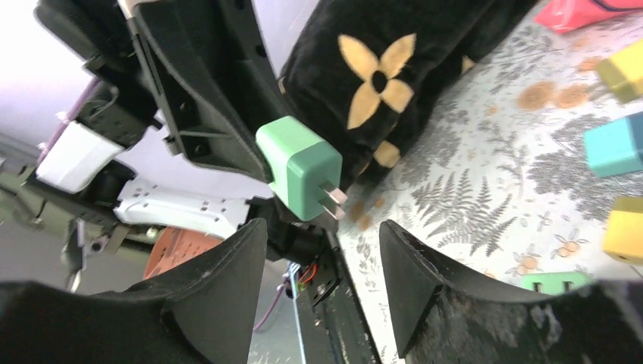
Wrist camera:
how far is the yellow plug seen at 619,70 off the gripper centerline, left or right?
About 262 millimeters to the right, I think.
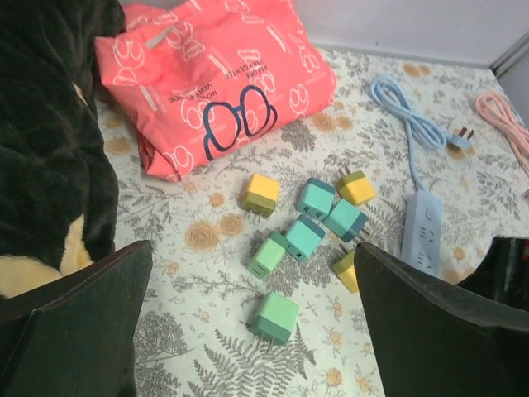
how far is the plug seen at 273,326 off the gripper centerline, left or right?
About 17 millimeters to the right, I think.
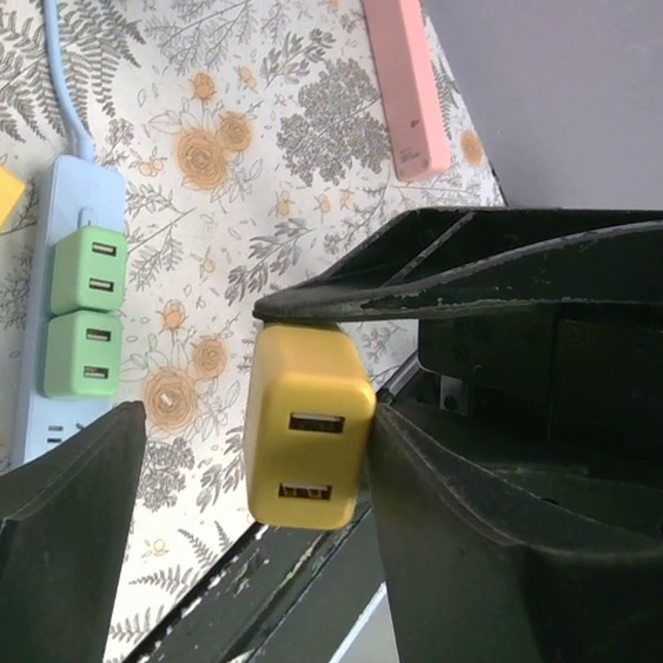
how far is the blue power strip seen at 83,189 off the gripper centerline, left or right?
About 100 millimeters to the left, I think.
